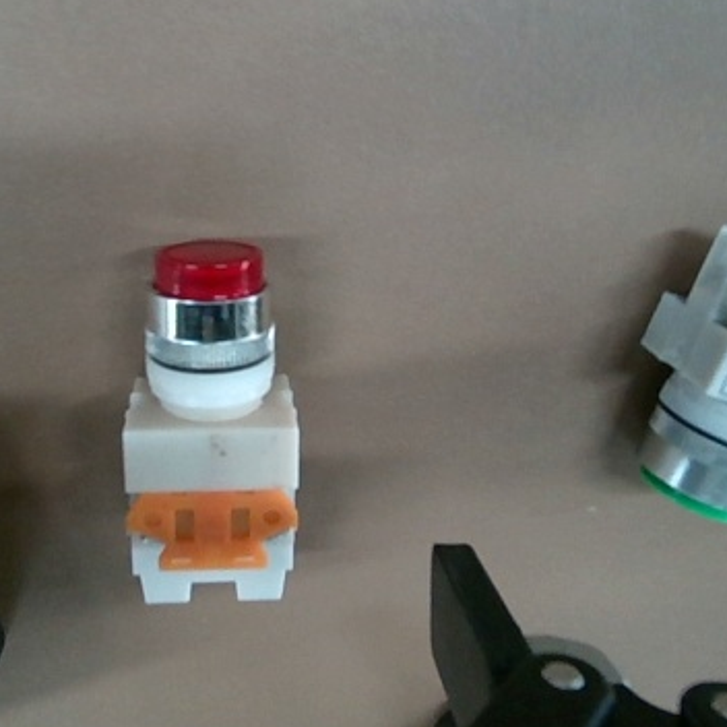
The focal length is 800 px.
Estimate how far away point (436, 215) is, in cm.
18.5
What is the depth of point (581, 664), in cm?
10.5
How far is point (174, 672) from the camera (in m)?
0.213
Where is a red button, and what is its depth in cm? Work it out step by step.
Pixel: (199, 269)
Opposite edges: (155, 270), (263, 270)
Apparent size = 263 − 155 = 108 px
Physical size ≈ 2.2 cm
Depth = focal length × physical size / apparent size = 800 × 2.2 / 108 = 16.3 cm
